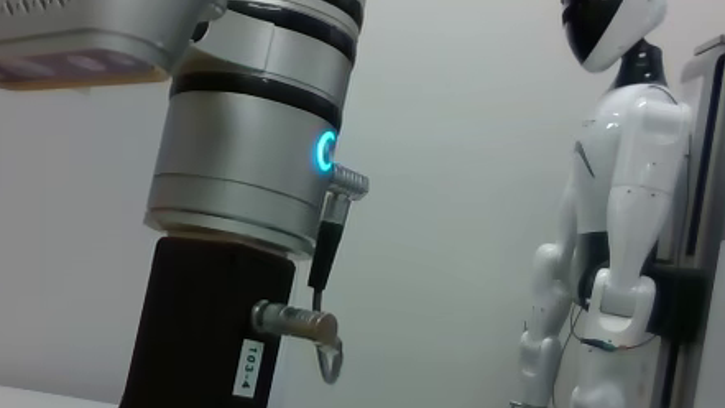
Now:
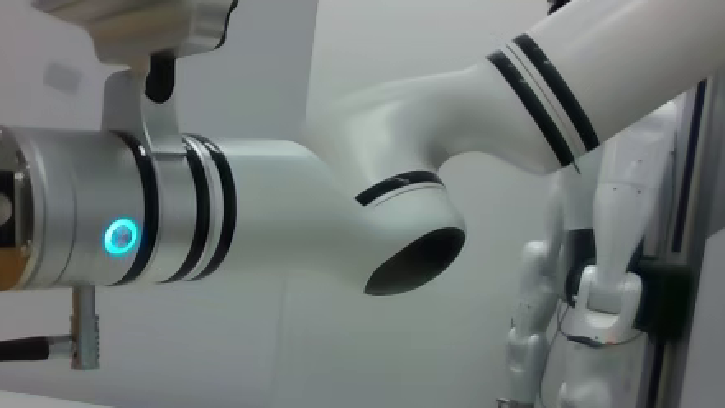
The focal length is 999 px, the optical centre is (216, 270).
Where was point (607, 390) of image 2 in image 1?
[620, 394]
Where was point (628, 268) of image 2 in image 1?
[642, 272]
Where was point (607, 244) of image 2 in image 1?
[621, 247]
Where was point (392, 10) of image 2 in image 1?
[405, 13]
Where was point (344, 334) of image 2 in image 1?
[356, 337]
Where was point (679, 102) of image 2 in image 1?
[694, 105]
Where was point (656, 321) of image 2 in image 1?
[670, 325]
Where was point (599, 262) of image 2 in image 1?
[612, 265]
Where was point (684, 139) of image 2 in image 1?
[699, 142]
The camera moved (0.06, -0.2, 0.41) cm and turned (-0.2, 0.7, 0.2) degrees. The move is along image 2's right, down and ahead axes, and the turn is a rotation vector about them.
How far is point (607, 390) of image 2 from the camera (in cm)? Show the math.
Match in image 1: (620, 394)
Lens distortion: small
Without the rotation = (620, 394) rotated by (0.2, -0.7, -0.2) degrees = (606, 388)
Shift in y = 388 - 390 = -2 px, too small to triangulate
Depth ≈ 175.8 cm
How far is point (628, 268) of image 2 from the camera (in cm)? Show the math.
Match in image 1: (642, 272)
Lens distortion: small
Without the rotation = (642, 272) rotated by (0.2, -0.7, -0.2) degrees = (628, 267)
Shift in y = 267 - 268 = -1 px, too small to triangulate
Depth ≈ 177.1 cm
